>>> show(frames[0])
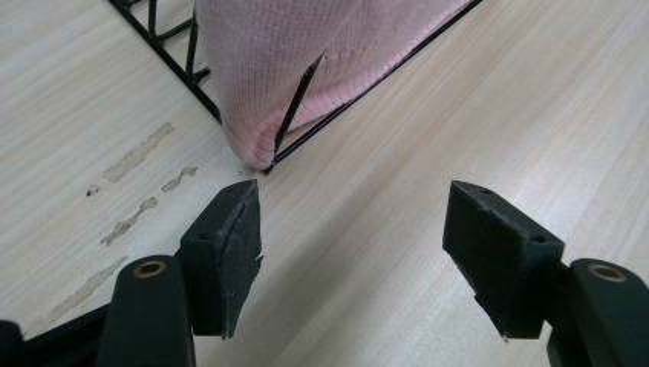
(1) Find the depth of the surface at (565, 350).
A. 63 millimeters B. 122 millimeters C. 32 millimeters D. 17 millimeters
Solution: A
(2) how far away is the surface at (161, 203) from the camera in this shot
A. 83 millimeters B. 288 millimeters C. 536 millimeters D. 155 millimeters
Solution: D
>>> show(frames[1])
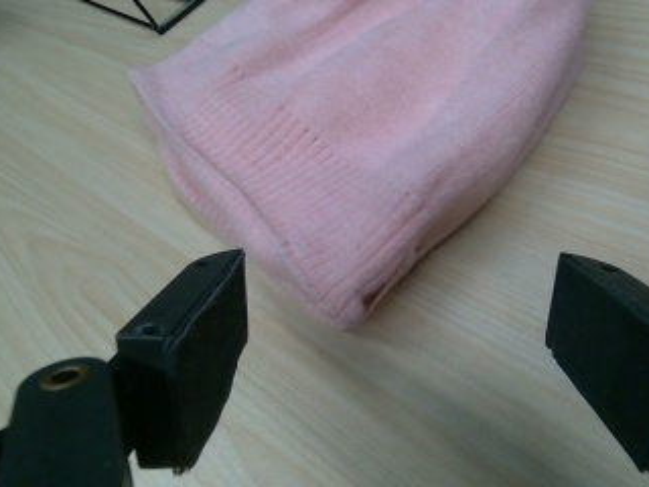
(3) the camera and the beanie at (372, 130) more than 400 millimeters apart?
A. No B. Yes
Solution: A
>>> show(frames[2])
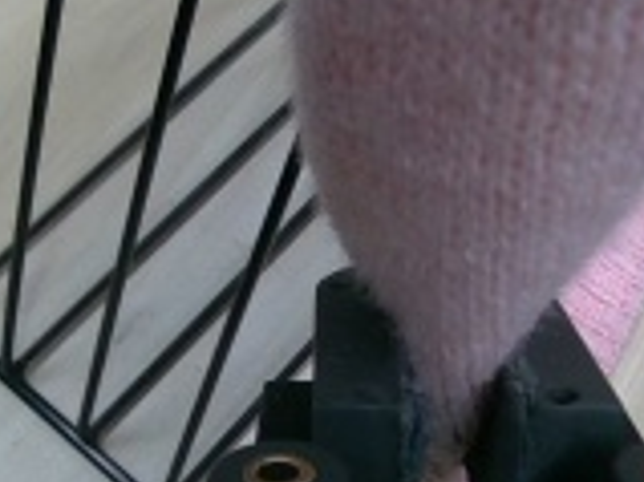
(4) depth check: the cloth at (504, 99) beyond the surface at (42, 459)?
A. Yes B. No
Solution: B
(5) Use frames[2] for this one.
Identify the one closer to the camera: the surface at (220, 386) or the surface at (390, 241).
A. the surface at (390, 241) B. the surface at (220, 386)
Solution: A
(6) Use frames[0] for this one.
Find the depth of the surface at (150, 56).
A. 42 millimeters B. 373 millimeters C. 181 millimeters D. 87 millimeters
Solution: C
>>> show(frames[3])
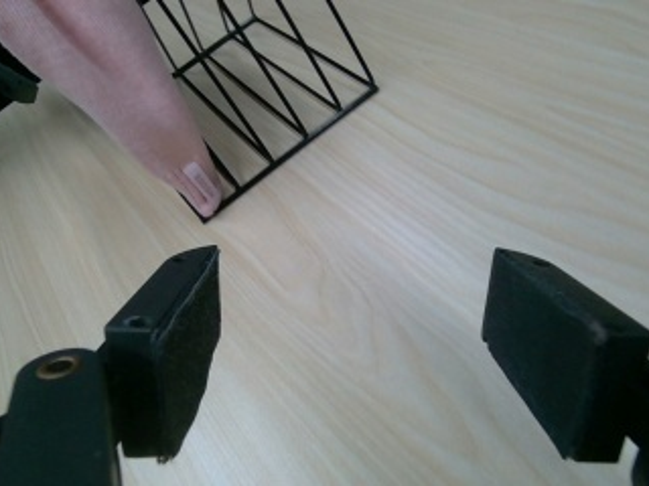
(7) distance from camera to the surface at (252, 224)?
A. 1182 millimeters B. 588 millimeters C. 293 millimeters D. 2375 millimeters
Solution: C
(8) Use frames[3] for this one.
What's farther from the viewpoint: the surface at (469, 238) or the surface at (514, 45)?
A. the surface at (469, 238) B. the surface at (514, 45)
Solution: B
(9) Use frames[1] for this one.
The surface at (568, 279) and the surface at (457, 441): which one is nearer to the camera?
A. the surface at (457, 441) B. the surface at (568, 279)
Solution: B
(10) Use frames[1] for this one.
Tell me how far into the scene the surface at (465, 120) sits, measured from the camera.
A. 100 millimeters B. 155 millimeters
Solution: B
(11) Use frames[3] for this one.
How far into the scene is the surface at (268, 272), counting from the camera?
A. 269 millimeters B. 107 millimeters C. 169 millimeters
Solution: A
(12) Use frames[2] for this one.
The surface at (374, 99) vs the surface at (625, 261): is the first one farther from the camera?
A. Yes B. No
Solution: B
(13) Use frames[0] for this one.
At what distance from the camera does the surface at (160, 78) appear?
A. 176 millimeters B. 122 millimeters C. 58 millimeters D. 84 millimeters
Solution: A
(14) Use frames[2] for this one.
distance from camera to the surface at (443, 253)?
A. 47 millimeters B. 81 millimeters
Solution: B
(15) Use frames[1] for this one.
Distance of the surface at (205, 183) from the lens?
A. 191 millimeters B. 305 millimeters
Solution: A
